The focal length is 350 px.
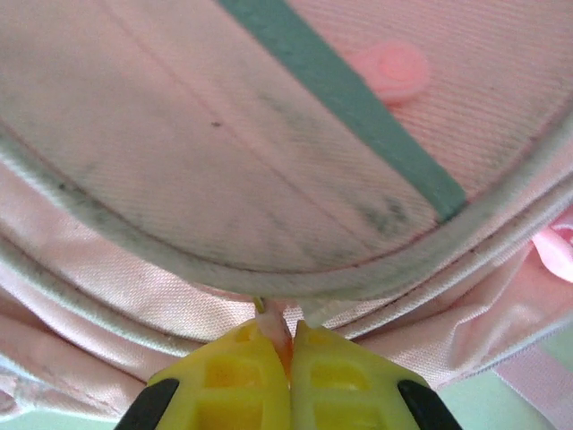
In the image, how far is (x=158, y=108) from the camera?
8.1cm

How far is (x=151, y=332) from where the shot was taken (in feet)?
0.314

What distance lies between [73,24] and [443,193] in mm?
93

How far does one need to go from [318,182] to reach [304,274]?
0.82 inches

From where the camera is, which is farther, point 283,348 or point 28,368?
point 28,368

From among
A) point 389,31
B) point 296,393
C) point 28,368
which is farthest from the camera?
point 28,368

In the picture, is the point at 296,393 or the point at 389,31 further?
the point at 389,31

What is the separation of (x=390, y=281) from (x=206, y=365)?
0.142ft

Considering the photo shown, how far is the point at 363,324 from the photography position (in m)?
0.096

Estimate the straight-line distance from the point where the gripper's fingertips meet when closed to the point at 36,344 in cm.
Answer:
8.6

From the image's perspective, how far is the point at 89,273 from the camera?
0.297 ft

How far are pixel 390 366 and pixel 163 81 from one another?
0.079 m

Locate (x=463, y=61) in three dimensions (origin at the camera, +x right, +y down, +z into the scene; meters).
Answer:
(0.041, -0.035, 0.080)

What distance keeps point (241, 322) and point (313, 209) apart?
0.038 meters

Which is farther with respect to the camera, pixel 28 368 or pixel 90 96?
pixel 28 368

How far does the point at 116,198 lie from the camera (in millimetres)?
77

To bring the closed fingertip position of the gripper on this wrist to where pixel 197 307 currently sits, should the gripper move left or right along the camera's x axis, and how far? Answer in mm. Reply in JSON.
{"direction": "left", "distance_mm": 24}

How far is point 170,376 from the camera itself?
0.213 ft

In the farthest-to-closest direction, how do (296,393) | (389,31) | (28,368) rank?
(28,368) > (389,31) > (296,393)

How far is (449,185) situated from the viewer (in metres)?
0.078

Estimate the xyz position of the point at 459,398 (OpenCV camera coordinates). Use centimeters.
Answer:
(9.0, 9.4, 17.9)

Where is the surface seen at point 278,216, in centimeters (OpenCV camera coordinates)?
(-0.1, 0.0, 7.9)

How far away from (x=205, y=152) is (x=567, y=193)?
88mm

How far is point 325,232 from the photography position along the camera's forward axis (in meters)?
0.079

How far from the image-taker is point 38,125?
0.076 m

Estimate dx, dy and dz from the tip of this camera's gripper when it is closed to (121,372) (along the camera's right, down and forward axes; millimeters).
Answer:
(-56, 19, 23)

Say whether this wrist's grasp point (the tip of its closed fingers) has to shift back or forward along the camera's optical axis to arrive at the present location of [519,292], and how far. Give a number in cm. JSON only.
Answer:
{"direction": "forward", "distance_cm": 2.7}
